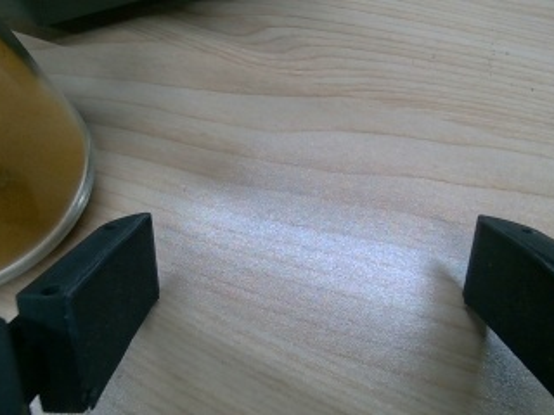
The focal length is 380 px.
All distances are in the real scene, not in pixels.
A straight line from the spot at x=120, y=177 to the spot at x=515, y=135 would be 70 mm long.
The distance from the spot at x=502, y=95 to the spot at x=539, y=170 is 18 mm.
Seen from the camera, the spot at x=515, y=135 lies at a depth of 68 mm.
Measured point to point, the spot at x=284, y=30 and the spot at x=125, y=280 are 65 mm apart.
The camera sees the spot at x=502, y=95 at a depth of 73 mm.
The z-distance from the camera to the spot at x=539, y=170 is 64 mm.
